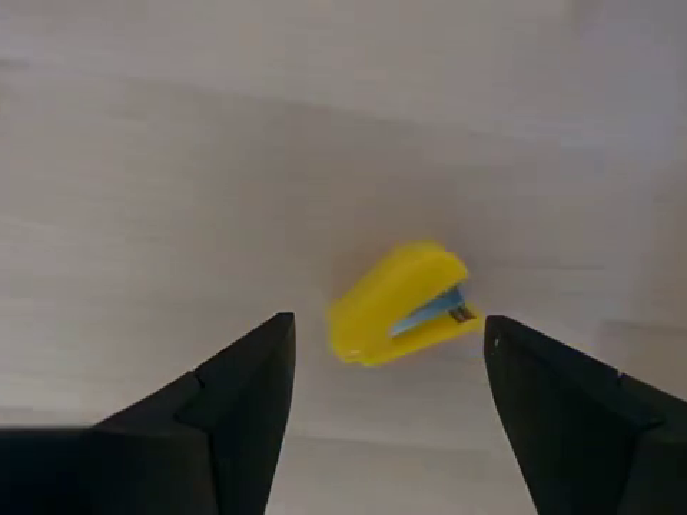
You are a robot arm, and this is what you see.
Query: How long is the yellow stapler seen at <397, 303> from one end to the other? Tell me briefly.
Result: Roughly 3.8 cm at its longest.
